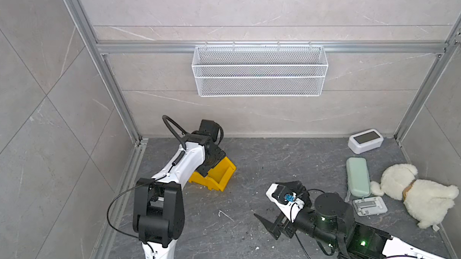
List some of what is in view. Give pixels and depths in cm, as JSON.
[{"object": "white plush toy dog", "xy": [428, 202], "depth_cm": 91.9}, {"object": "white box with grey screen", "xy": [363, 141], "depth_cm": 116.0}, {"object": "mint green case", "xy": [358, 175], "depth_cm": 106.2}]
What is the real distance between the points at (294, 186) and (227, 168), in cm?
46.4
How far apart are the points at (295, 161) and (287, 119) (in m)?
0.194
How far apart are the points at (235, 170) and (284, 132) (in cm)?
31.2
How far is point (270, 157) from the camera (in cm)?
116.4
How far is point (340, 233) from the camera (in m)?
0.531
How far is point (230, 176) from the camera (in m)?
1.066
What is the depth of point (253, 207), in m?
1.010
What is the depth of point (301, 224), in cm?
60.7
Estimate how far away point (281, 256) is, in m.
0.891
